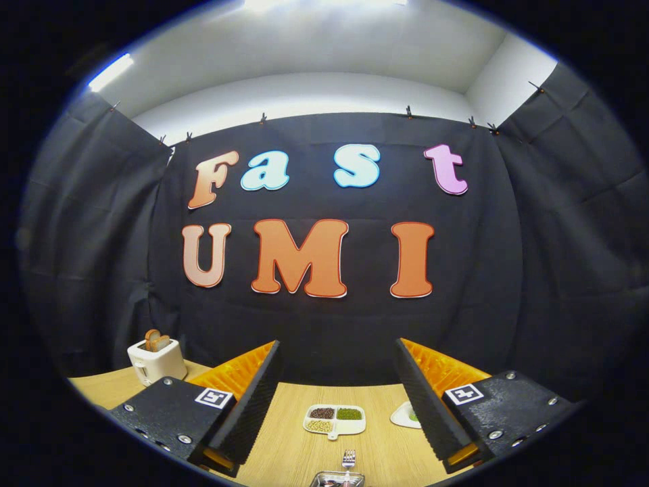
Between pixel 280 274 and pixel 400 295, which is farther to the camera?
pixel 280 274

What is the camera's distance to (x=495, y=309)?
2.010 ft

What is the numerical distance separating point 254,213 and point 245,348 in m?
0.620

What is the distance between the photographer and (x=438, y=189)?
724 mm

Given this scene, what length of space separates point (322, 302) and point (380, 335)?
240 millimetres

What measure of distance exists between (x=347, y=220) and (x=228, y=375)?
70.3cm

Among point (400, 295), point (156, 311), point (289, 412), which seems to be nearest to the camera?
point (289, 412)

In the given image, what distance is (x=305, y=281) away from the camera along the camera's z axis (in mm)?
751

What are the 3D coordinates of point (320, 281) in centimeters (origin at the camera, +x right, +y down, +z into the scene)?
(-1.6, 14.5, 74.1)

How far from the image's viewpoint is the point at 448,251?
68.4cm

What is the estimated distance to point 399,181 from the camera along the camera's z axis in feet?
2.467

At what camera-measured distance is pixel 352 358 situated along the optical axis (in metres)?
0.684

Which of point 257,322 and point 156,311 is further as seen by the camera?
point 156,311

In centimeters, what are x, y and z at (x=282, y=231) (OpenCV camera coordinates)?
(-15.3, -5.0, 79.2)

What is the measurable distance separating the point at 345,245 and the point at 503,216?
2.117 ft

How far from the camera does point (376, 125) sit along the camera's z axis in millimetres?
822

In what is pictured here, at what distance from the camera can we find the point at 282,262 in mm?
774
